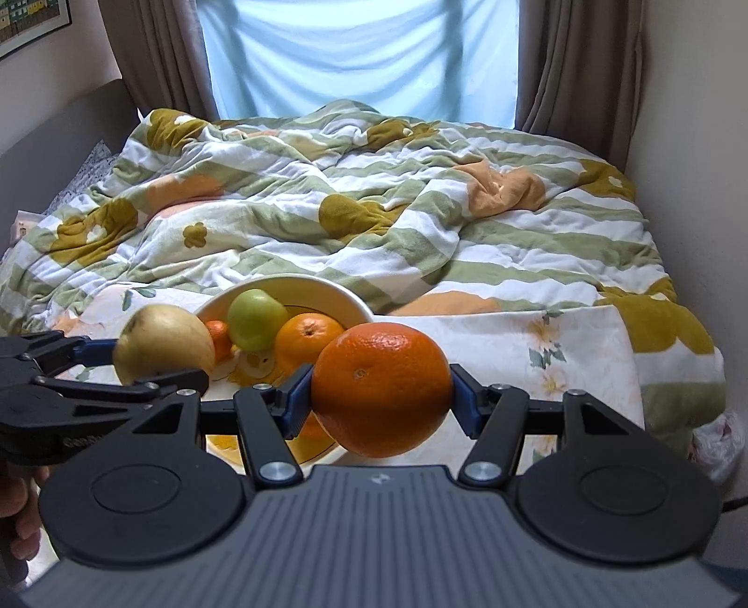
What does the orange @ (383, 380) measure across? 48 mm
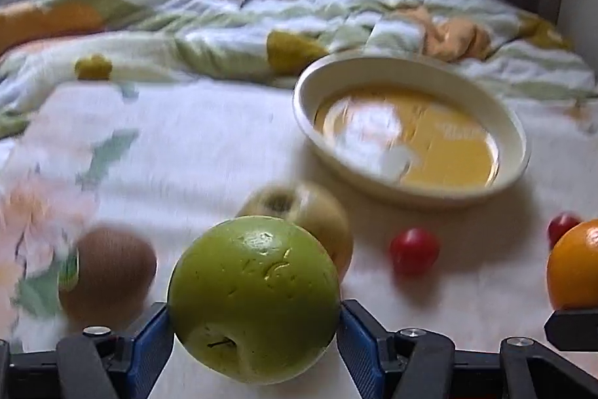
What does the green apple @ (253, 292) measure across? 47 mm
